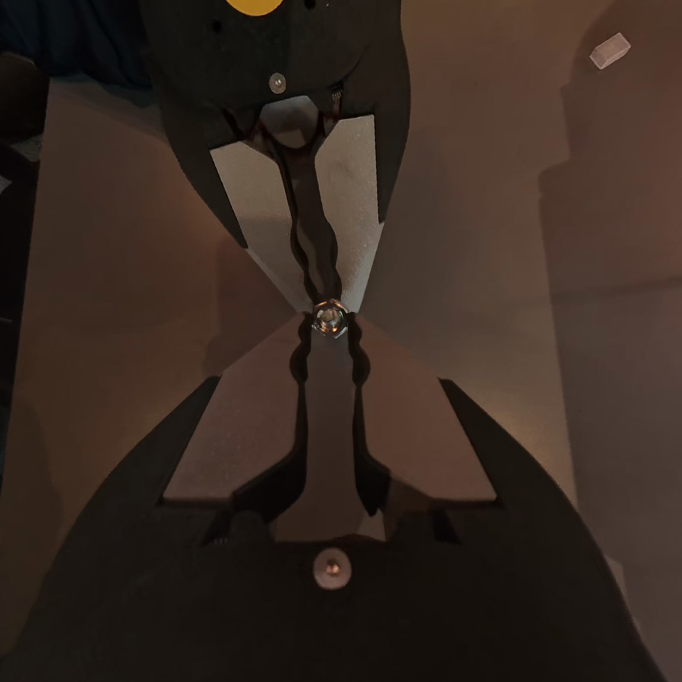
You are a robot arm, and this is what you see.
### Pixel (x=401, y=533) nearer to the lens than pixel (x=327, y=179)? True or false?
True.

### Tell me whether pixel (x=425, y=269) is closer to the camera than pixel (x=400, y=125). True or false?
False.

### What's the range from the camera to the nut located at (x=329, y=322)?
0.150 m.

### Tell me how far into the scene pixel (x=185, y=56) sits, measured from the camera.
0.107 m.

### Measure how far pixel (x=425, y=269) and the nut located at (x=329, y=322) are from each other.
0.081 m.

